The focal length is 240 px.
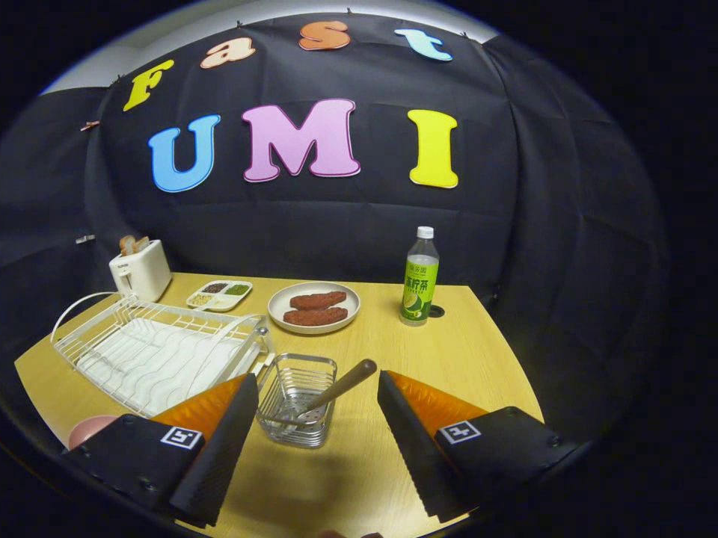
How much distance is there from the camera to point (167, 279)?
22.65 inches

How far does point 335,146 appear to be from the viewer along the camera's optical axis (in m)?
0.595

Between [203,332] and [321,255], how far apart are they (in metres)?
0.417

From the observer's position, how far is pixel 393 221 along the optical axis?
0.683 m

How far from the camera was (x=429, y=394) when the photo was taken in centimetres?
10.7

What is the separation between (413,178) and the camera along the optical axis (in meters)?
0.641

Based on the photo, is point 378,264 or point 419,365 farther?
point 378,264

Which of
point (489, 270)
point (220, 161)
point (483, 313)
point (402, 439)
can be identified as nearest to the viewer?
point (402, 439)

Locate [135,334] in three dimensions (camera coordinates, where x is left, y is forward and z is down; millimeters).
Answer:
(468, 340, 159)

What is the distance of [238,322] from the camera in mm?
263

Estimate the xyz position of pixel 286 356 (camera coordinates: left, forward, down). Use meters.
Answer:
(0.076, 0.243, 0.110)

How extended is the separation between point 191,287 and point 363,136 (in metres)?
0.694

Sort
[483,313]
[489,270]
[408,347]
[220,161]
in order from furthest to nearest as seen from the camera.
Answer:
1. [489,270]
2. [220,161]
3. [483,313]
4. [408,347]

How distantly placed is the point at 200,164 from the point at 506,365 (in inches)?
37.51

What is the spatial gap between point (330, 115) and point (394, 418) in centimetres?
74.5

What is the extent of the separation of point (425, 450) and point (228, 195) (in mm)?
768

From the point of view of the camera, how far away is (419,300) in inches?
17.08

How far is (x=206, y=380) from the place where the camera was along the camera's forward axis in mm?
278

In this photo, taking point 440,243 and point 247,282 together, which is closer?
point 247,282

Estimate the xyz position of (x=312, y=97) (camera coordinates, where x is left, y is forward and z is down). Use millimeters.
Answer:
(104, 531, -575)

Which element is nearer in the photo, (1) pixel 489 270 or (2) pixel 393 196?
(2) pixel 393 196

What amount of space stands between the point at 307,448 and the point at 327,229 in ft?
1.981

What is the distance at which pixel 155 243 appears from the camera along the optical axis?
0.533 metres
